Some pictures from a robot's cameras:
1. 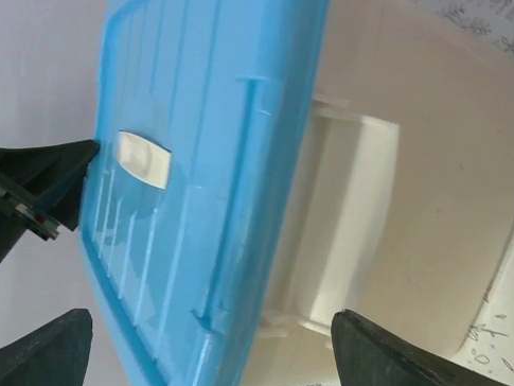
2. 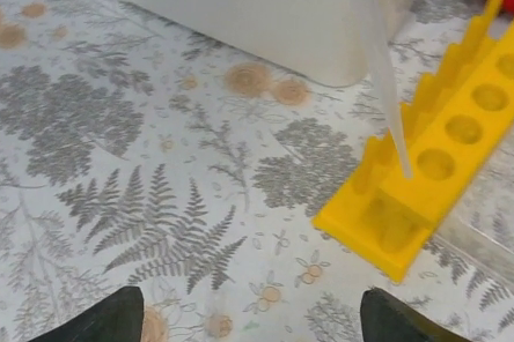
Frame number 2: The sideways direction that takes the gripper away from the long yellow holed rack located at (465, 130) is left.
